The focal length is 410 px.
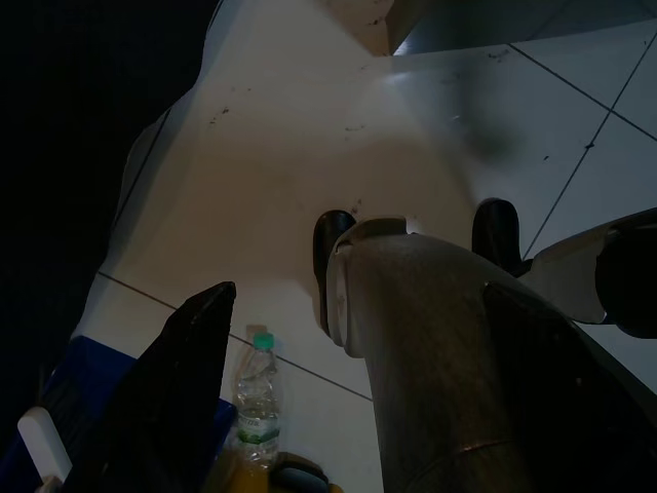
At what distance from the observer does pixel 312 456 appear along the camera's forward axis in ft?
2.066

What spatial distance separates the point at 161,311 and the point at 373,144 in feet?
1.268

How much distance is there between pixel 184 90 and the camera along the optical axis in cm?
50.2

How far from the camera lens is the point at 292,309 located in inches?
23.79

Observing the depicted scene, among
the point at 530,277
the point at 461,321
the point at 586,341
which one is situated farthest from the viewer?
the point at 530,277

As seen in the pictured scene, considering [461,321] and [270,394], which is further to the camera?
[270,394]

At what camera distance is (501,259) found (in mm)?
586

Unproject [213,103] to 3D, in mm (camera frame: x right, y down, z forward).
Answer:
(-161, -199, 559)

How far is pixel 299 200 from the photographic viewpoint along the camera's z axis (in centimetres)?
59.0

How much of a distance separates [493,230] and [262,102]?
37.3cm

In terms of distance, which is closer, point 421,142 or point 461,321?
point 461,321

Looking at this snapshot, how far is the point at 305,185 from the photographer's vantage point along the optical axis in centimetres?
58.9

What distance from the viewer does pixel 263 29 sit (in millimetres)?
553

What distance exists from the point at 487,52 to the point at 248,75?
343 mm

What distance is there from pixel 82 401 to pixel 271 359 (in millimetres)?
271

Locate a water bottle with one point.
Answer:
[252,407]

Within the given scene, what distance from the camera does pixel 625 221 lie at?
1.081 feet

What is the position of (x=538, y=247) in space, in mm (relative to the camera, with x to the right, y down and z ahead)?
(323, -3, 637)
